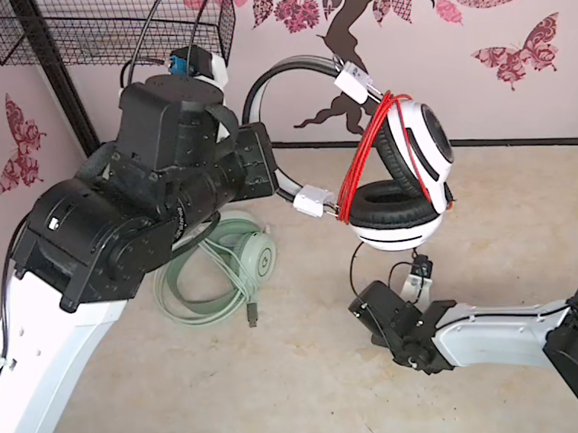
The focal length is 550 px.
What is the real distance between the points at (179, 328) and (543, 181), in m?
0.779
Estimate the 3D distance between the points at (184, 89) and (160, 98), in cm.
3.0
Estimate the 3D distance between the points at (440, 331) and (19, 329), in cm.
45.2
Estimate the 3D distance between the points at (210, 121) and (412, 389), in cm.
64.6
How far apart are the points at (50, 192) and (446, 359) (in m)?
0.490
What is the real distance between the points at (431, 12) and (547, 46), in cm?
26.3
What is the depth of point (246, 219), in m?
1.017
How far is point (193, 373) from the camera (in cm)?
90.6
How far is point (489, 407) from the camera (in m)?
0.875
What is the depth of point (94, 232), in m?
0.357
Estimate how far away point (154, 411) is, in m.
0.873
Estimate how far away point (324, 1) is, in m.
1.021
